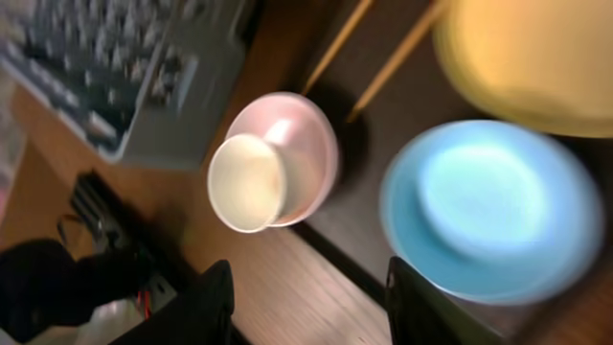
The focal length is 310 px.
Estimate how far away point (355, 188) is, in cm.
29.2
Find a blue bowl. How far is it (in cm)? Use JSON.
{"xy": [492, 205], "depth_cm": 23.7}
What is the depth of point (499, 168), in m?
0.23
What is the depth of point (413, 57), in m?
0.27
